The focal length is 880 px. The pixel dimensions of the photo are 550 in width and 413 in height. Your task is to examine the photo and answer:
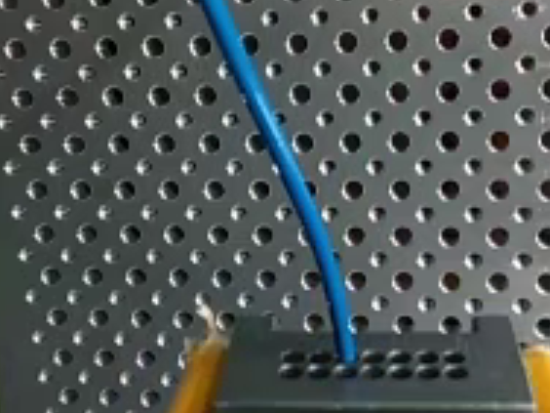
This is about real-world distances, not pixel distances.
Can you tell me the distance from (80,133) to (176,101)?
0.046 m

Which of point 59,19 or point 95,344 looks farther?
point 95,344

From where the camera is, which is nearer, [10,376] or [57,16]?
[57,16]

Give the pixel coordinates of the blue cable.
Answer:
[273,121]

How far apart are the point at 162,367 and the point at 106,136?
109 millimetres

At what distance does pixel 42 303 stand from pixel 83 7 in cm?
13.6

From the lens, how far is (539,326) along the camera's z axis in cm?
36.7

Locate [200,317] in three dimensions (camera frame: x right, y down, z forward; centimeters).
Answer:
(-3.3, 5.0, 39.9)

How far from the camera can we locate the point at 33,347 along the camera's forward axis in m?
0.424

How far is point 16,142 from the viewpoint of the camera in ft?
1.303

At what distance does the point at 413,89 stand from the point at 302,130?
4.9 cm

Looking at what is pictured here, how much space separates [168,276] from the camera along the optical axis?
1.304ft

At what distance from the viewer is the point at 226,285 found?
1.288 feet

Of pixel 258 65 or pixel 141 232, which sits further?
pixel 141 232

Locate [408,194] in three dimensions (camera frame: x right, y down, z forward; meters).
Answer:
(0.055, -0.005, 0.364)

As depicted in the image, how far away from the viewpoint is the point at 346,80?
35.5cm

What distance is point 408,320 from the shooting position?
38.3 centimetres

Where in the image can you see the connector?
(373,382)

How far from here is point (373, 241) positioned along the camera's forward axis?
1.215ft
